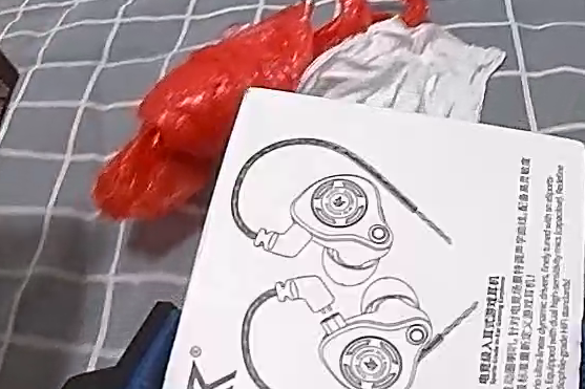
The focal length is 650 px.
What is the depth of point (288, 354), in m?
0.101
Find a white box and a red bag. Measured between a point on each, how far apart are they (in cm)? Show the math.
White box: at (391, 271), depth ~ 10.9 cm
Red bag: at (186, 114), depth ~ 25.9 cm
Offset in the image plane ~ 8.9 cm
Depth offset = 25.9 - 10.9 = 15.0 cm
Straight-line distance = sqrt(offset in the image plane**2 + depth offset**2) = sqrt(8.9**2 + 15.0**2) = 17.4 cm
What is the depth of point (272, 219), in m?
0.112
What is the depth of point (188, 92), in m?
0.263
